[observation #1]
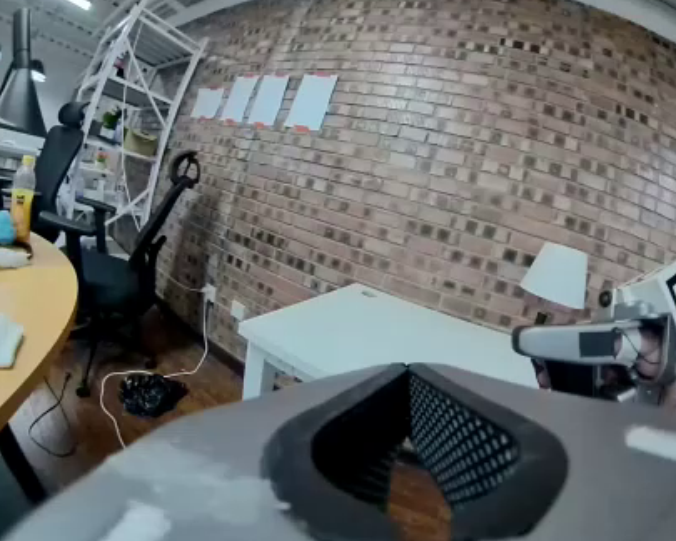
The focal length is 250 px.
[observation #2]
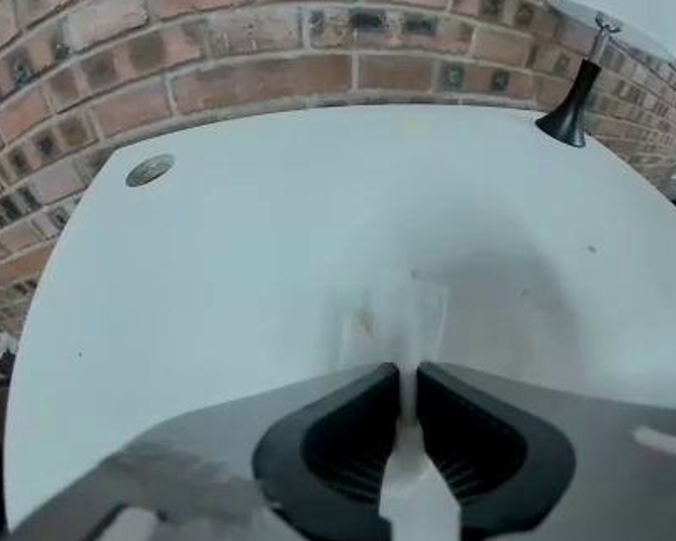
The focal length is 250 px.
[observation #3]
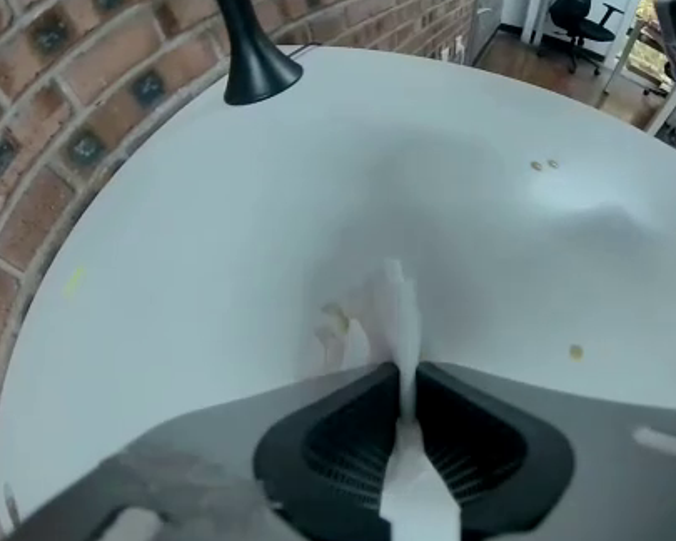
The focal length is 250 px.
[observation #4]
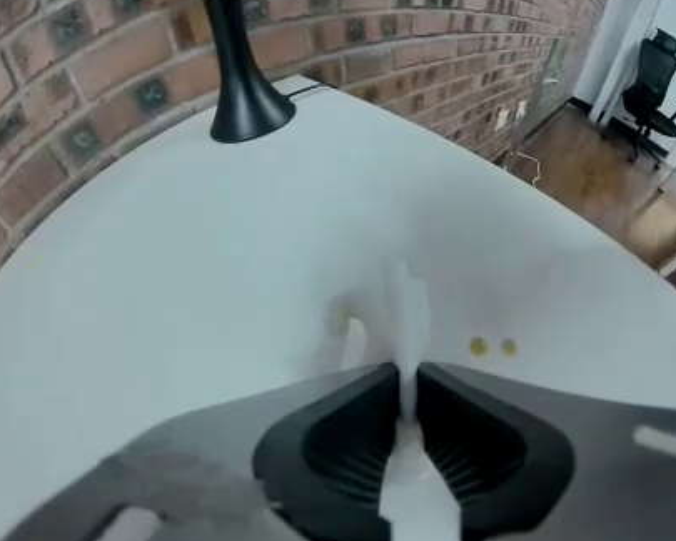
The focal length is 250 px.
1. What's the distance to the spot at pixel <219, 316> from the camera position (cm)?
Around 14.3 centimetres
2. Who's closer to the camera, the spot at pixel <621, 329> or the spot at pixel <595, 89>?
The spot at pixel <621, 329>
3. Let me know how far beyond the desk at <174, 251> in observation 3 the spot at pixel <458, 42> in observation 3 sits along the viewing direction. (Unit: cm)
Around 71.7 centimetres
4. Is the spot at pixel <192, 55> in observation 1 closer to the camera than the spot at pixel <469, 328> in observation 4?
No
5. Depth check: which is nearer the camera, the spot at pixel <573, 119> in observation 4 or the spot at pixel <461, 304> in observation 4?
The spot at pixel <461, 304> in observation 4
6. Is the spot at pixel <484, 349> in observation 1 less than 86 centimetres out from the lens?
Yes
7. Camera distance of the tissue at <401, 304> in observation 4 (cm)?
Around 13.6 centimetres
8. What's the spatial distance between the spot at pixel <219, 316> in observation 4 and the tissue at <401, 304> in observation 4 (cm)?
Around 10.2 centimetres
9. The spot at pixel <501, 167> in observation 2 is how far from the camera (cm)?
Around 21.9 centimetres
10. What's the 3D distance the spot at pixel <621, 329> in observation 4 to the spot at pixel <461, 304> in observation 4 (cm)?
Around 10.9 centimetres
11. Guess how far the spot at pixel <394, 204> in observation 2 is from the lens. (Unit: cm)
Around 19.1 centimetres
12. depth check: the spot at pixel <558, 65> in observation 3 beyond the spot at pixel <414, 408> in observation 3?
Yes
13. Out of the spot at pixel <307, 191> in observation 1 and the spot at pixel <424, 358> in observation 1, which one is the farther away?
The spot at pixel <307, 191> in observation 1
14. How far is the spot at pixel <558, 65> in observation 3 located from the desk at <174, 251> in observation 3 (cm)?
Around 293.7 centimetres
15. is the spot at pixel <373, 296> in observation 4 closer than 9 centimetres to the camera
No
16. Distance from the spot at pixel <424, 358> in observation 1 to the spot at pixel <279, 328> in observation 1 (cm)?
Around 33.2 centimetres
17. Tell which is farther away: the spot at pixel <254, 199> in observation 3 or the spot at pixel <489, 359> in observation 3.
The spot at pixel <254, 199> in observation 3
